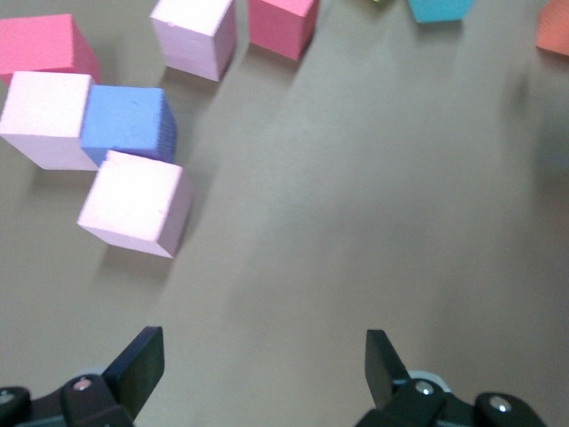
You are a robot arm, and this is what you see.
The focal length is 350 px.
Out of the spot at 162,158 and the spot at 116,69, closest to the camera is the spot at 162,158.
The spot at 160,335 lies at a distance from the spot at 97,132 of about 7.9 inches.
From where the picture was taken, the spot at 269,303 is about 11.9 inches away.
Along the camera's viewing axis, the spot at 30,293 is 11.5 inches out.
In terms of distance to the camera, between the spot at 160,335 and the spot at 202,380 the larger belongs to the spot at 202,380.
The straight-line distance between the spot at 202,380 and the spot at 116,69 is 12.7 inches.
The range from the camera to the spot at 97,132 is 10.9 inches.
